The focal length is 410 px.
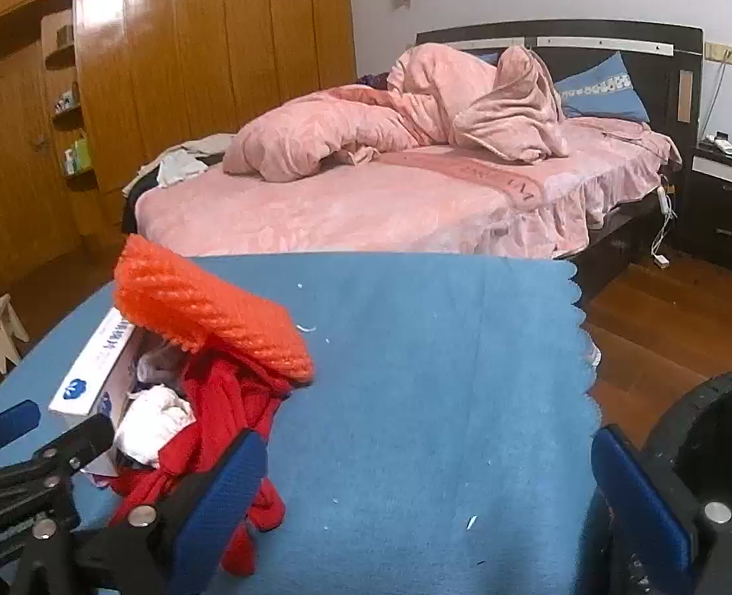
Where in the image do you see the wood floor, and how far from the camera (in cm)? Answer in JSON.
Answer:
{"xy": [709, 317], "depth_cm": 98.1}

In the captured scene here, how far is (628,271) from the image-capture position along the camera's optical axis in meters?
1.29

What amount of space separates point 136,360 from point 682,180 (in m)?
1.83

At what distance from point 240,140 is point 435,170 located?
0.61 meters

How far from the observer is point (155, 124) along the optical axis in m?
2.54

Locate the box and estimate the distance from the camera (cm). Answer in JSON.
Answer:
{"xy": [93, 365], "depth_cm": 20.2}

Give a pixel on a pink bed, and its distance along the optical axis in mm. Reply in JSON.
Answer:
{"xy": [394, 194], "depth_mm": 806}

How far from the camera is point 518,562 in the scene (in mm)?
143

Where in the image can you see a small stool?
(2, 329)

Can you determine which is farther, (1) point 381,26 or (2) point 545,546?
(1) point 381,26

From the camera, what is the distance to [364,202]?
77.5 centimetres

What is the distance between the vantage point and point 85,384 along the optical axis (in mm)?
188

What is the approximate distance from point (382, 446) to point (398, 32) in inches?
132.24

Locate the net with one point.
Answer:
[217, 311]

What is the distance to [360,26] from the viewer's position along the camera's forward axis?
3059 mm

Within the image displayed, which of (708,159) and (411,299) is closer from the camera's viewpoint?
(411,299)

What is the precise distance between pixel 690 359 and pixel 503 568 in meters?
1.11

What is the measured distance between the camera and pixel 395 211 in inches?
28.42

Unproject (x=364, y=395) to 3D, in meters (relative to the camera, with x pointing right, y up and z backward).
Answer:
(-0.002, -0.063, -0.256)

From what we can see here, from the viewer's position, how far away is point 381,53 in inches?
117.80

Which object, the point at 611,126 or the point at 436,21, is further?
the point at 436,21

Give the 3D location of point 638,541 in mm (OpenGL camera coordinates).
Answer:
(58, -55, -63)
